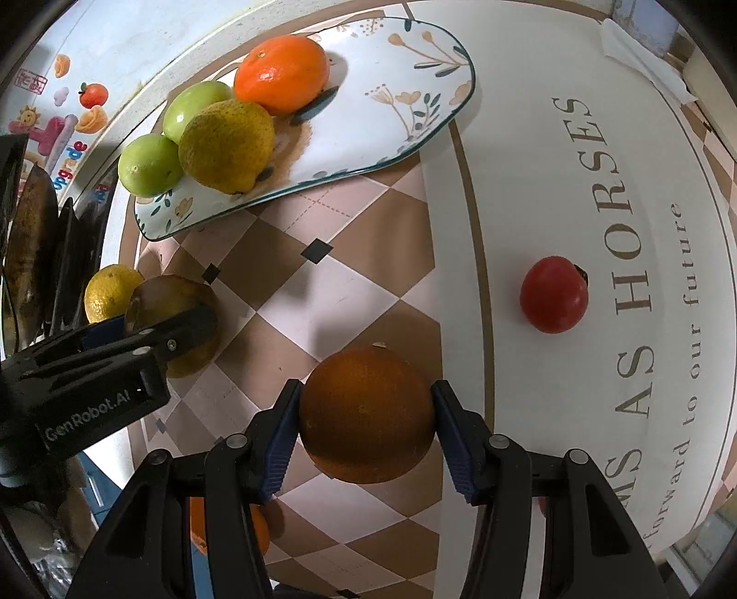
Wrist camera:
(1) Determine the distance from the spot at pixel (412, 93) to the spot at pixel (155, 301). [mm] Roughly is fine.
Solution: Just about 186 mm.
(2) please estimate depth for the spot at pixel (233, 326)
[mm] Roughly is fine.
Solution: The camera is 163 mm from the spot at pixel (233, 326).
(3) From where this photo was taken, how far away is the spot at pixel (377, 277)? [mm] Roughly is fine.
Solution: The camera is 139 mm from the spot at pixel (377, 277).
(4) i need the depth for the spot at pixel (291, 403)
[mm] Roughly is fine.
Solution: It's about 94 mm away.
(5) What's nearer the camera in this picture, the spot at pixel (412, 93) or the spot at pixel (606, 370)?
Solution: The spot at pixel (606, 370) is closer.
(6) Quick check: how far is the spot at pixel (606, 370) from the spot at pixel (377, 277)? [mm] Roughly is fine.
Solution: It's about 129 mm.
